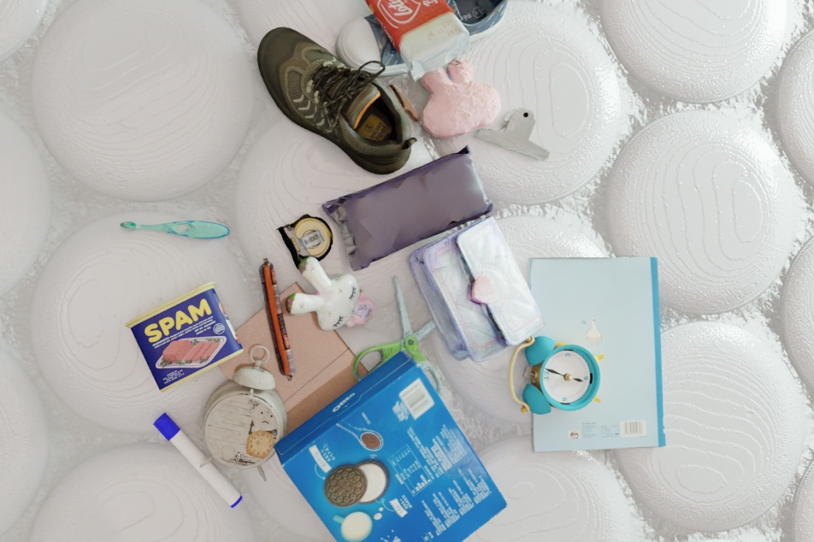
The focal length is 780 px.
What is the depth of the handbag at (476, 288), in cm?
98.7
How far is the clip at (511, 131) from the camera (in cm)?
102.3
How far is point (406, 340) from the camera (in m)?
0.989
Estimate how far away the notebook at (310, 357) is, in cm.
98.5
